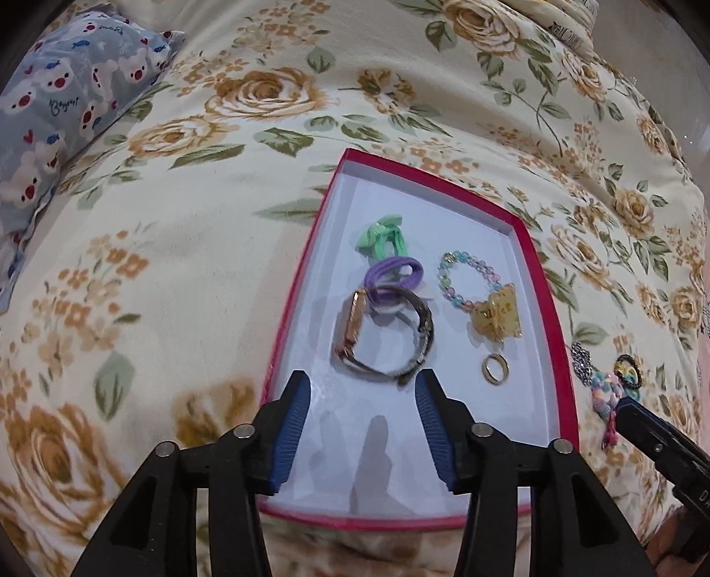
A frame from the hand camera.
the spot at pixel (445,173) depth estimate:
0.350 m
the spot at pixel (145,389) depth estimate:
0.133 m
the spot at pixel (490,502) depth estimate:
0.046 m
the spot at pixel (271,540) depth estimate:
0.098 m
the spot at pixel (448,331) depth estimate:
0.196 m
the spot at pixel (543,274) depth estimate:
0.231 m
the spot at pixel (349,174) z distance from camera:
0.269 m
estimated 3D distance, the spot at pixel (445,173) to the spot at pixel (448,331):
0.249 m
